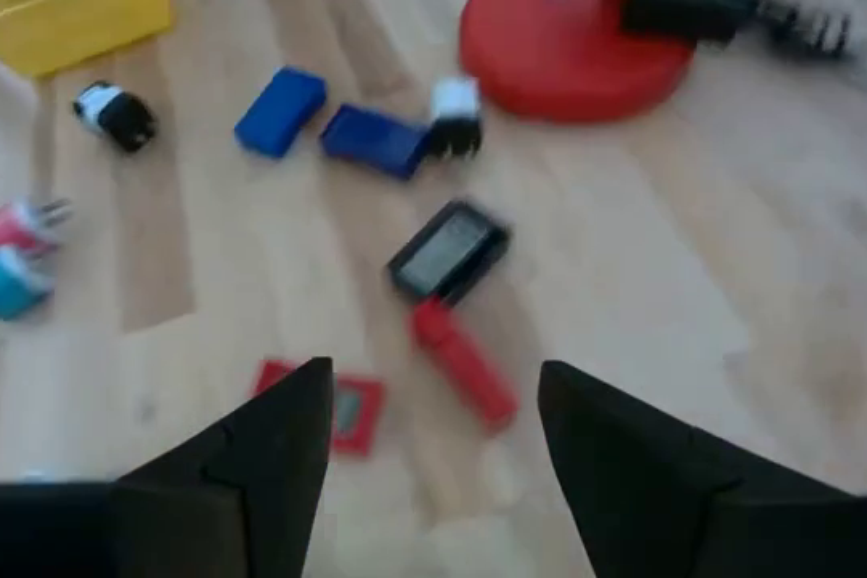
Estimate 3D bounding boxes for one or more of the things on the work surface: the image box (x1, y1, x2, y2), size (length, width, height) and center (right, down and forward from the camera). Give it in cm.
1. black and white plug: [427, 77, 483, 159]; [4.0, 3.1, 3.0]; [1.3, -9.9, 31.7] cm

